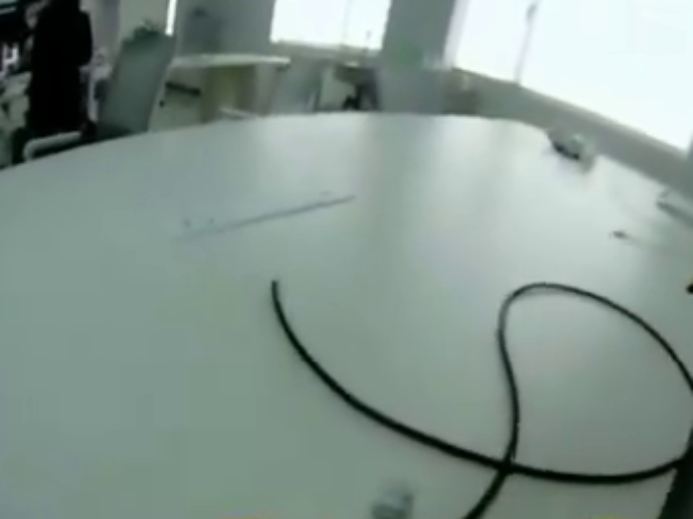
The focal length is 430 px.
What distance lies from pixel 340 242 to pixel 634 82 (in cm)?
223.0

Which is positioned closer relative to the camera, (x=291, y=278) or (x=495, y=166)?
(x=291, y=278)

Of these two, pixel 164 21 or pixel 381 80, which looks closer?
pixel 381 80

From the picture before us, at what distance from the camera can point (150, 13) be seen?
417.8 cm

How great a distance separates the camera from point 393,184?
77.8 centimetres

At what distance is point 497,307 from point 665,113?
7.070 feet

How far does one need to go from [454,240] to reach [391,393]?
32.6 centimetres

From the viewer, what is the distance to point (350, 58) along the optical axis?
10.853 feet

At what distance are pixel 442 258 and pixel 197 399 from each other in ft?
1.164

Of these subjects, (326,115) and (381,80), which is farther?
(381,80)

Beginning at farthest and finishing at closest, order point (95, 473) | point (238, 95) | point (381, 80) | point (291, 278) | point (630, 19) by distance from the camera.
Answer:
point (238, 95)
point (630, 19)
point (381, 80)
point (291, 278)
point (95, 473)

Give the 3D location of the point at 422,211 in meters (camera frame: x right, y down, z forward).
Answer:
(0.118, -0.078, 0.681)

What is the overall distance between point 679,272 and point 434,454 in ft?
2.330

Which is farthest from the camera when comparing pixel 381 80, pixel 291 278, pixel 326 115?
pixel 381 80

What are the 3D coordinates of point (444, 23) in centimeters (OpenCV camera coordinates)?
(58.4, -163.9, 260.0)

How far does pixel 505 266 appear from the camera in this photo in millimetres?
552

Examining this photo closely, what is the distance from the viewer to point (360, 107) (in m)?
3.028

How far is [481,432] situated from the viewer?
30.1 centimetres

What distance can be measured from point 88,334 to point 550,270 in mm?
576

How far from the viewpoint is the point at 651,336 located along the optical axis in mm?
451

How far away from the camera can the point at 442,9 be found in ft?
8.459

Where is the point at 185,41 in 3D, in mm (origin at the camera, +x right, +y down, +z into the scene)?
(-2408, -3175, 5394)

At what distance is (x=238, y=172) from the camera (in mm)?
749
